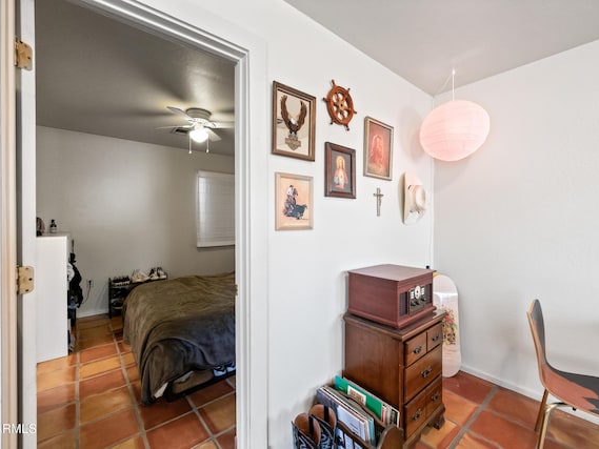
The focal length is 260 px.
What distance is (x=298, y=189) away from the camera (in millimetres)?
1401

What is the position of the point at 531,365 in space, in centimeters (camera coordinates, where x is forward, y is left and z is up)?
(191, -170, -104)

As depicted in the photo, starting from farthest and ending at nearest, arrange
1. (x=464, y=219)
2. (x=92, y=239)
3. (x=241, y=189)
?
1. (x=92, y=239)
2. (x=464, y=219)
3. (x=241, y=189)

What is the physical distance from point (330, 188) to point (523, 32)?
4.94 ft

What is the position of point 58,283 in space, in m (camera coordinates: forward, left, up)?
(2.49, 2.34, -0.57)

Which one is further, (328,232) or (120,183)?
(120,183)

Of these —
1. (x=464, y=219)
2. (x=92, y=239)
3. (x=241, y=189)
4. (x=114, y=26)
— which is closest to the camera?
(x=241, y=189)

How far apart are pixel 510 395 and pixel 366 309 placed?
147cm

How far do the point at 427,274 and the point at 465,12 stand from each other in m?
1.47

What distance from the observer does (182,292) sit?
2.65 meters

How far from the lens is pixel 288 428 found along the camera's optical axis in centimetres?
138

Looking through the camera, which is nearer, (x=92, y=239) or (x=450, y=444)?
(x=450, y=444)

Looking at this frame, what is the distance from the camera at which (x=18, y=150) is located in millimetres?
826

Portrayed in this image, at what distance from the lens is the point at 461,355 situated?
2281mm

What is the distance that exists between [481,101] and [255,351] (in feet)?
8.23

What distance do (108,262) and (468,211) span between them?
4475 mm

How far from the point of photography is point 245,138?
3.97 feet

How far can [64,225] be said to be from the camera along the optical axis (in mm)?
3372

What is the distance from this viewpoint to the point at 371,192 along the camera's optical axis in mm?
1827

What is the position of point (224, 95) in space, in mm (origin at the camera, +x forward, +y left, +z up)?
(2388, 692, 1200)

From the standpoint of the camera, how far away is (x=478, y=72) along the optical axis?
200 centimetres

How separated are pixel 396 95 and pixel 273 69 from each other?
1158 millimetres
